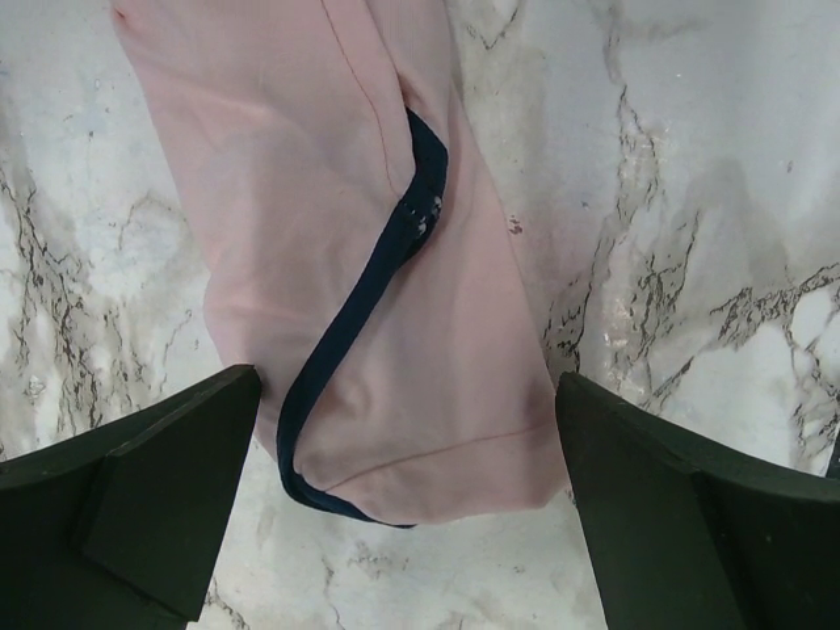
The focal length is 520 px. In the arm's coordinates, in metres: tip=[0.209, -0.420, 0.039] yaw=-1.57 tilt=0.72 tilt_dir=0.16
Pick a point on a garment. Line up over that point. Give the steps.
Garment: pixel (339, 200)
Going straight down, the gripper lands at: (402, 383)
Error right in the image ~ -0.016 m
Error up in the image ~ 0.053 m
Image right, in the arm's axes = (cos(yaw), sin(yaw)) = (cos(-1.57), sin(-1.57)) = (0.001, -1.000)
Image up, in the arm's axes = (-sin(yaw), cos(yaw)) = (1.000, 0.001)
Move = error right * image right + error up * image up = -0.016 * (0.001, -1.000) + 0.053 * (1.000, 0.001) = (0.053, 0.016) m
Goal = tip + move = (0.209, -0.420) + (0.053, 0.016) = (0.262, -0.404) m
Distance to move = sqrt(0.053**2 + 0.016**2) = 0.055 m
Lined up before moving (within 0.02 m)? 0.055 >= 0.02, so no
